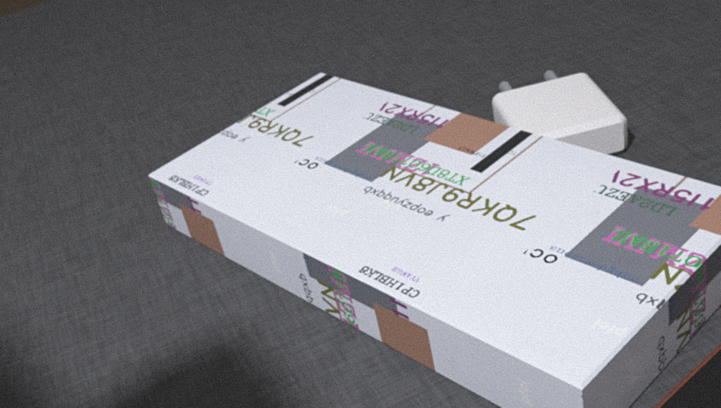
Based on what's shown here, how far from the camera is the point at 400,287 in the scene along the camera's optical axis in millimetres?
252

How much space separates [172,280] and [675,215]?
16.8cm

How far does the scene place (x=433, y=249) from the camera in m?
0.264

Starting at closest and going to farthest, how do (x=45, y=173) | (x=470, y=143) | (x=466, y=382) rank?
(x=466, y=382)
(x=470, y=143)
(x=45, y=173)

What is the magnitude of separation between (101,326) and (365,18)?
0.243 meters

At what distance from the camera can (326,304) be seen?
284mm

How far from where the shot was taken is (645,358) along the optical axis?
0.755 ft

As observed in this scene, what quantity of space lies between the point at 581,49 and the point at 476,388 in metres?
0.209

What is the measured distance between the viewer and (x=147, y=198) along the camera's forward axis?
0.368 m

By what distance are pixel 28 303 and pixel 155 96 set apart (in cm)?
15.5

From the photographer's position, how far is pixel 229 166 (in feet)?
1.075

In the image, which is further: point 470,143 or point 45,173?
point 45,173

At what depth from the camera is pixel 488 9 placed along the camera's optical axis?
0.459 m

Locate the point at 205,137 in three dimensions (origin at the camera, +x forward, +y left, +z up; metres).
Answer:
(0.403, 0.069, 0.030)

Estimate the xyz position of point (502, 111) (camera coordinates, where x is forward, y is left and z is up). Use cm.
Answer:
(34.1, -5.3, 3.5)

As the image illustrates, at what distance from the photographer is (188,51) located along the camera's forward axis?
49.0cm

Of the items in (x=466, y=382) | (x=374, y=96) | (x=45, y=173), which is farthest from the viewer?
(x=45, y=173)

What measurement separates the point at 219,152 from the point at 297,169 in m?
0.037

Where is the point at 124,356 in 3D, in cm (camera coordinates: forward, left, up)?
(28.8, 7.5, -4.8)

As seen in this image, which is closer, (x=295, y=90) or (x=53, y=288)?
(x=53, y=288)

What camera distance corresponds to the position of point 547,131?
1.053 feet

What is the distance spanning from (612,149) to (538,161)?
4.9 cm
